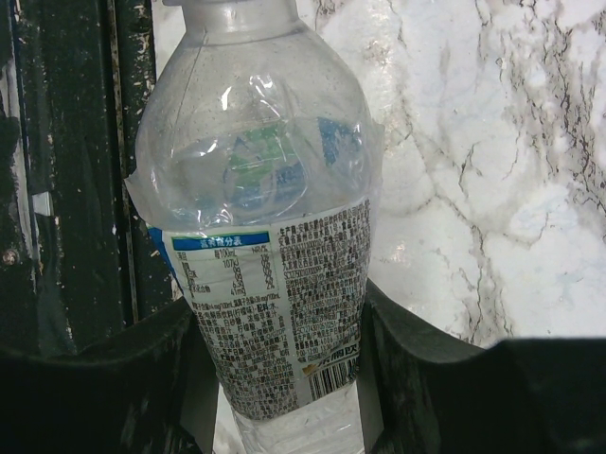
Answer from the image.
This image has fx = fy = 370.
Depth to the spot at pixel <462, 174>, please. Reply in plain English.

The camera is separated from the spot at pixel <462, 174> by 22.5 cm.

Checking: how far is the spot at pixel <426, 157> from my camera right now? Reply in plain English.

Along the camera's viewing axis, the spot at pixel <426, 157> is 22.7 cm out.

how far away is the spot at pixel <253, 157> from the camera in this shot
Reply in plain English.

The spot at pixel <253, 157> appears at a camera distance of 7.8 cm.

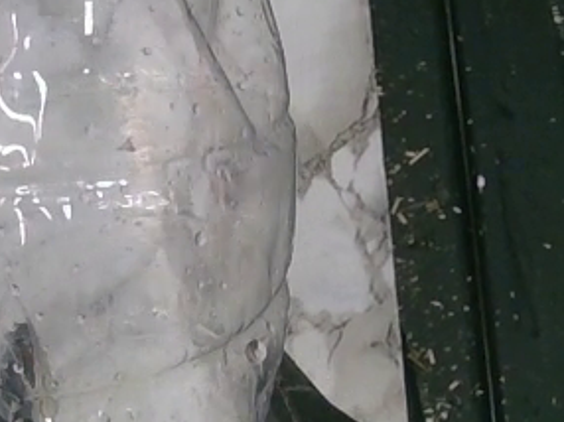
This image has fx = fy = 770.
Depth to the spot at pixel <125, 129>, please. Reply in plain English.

The camera is separated from the spot at pixel <125, 129> by 8.3 cm.

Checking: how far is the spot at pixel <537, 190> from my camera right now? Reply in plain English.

Along the camera's viewing axis, the spot at pixel <537, 190> is 33.2 cm out.

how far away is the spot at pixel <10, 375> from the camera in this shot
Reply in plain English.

The spot at pixel <10, 375> appears at a camera distance of 8.9 cm.

